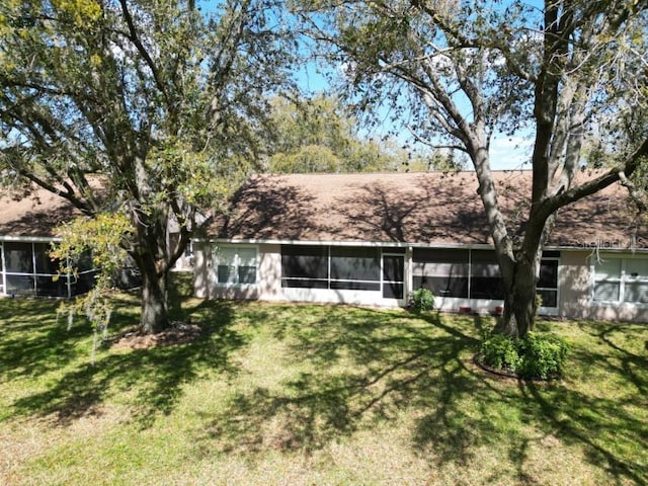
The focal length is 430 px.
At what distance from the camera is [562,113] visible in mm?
9328

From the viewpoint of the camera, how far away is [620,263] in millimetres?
14453

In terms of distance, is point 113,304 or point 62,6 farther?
point 113,304

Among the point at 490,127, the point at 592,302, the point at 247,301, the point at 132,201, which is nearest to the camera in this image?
the point at 132,201

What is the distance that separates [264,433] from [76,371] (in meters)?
5.15

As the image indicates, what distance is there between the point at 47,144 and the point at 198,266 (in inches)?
346

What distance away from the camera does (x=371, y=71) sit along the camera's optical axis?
31.6 ft

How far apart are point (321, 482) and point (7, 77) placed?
30.9ft

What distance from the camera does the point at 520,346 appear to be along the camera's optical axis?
9477 millimetres

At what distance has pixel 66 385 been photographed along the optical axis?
28.6ft

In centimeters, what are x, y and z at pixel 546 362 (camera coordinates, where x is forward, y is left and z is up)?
(905, -465, -251)

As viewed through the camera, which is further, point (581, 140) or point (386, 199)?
point (386, 199)

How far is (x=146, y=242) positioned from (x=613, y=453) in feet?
35.5

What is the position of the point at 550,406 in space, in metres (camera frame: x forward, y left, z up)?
(7.95, -4.15, -3.00)

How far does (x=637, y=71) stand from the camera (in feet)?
19.7

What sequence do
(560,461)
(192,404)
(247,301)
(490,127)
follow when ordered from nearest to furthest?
(560,461) → (192,404) → (490,127) → (247,301)

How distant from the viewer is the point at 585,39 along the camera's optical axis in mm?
7820

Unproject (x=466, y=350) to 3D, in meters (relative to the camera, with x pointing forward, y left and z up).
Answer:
(10.98, -3.61, -2.73)

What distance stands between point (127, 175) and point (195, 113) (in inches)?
89.3

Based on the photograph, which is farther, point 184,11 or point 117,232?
point 184,11

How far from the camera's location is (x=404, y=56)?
10109 millimetres

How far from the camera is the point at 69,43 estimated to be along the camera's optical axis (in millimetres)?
9141

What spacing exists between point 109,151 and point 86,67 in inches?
77.1
